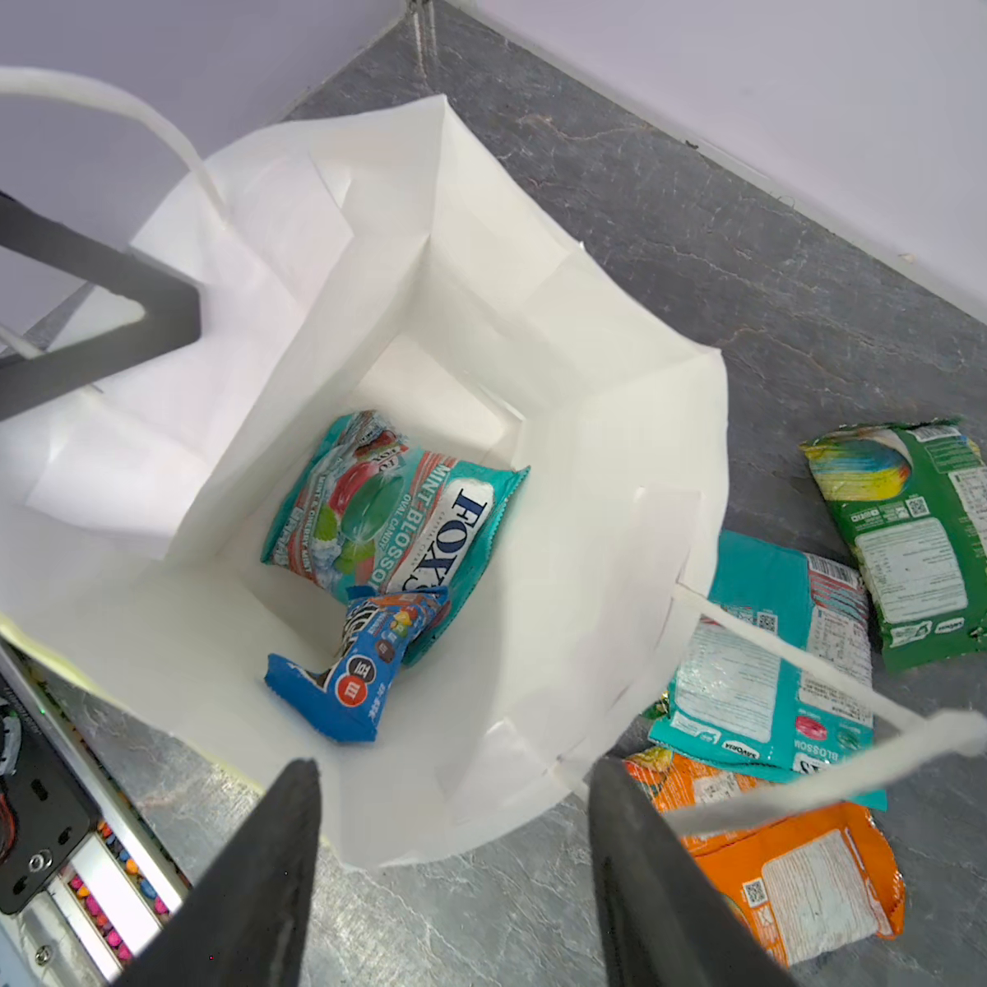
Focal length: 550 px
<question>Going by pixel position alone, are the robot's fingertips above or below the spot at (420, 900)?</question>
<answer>above</answer>
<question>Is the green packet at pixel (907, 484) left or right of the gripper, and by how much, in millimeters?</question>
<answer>right: 324 millimeters</answer>
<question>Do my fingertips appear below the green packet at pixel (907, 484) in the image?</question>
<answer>yes</answer>
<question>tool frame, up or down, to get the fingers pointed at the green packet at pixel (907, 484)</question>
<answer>down</answer>
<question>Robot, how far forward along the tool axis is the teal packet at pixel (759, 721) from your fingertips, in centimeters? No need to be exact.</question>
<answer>18 centimeters</answer>
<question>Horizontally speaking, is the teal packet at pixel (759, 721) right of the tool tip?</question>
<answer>yes</answer>
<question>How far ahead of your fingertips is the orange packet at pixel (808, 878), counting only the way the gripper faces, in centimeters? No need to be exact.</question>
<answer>13 centimeters</answer>
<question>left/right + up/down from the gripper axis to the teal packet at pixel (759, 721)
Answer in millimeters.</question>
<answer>right: 191 millimeters, down: 191 millimeters</answer>
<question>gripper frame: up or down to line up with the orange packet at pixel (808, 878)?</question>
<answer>down</answer>
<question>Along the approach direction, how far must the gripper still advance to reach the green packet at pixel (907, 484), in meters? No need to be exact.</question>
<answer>0.28 meters</answer>
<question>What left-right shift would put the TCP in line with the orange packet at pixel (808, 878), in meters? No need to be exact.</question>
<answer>right: 0.21 meters</answer>
